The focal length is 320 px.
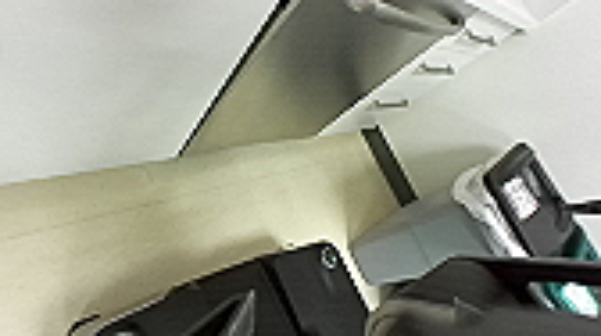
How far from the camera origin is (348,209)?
148.9 centimetres

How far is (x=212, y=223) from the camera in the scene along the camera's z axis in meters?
1.07

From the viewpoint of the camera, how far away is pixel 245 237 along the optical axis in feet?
3.65

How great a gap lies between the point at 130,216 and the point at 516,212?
1.06m

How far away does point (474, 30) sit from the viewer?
1.03m

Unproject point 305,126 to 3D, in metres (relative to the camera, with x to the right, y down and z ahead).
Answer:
(0.021, -0.156, 1.231)

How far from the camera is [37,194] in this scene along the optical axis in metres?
0.84

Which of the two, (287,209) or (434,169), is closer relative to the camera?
(287,209)

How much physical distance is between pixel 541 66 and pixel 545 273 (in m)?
1.19

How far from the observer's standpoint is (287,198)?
4.270 ft

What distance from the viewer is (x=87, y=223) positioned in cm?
86.9

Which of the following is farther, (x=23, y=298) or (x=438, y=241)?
(x=438, y=241)

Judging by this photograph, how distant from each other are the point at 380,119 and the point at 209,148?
939mm

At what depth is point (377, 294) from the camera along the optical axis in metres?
1.35

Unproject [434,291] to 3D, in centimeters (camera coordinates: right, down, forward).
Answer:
(14.9, 13.7, 35.9)

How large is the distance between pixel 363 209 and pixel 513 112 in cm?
73.8

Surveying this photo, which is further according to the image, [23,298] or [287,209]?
[287,209]

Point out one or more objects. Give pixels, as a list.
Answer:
- bar handle (406, 12)
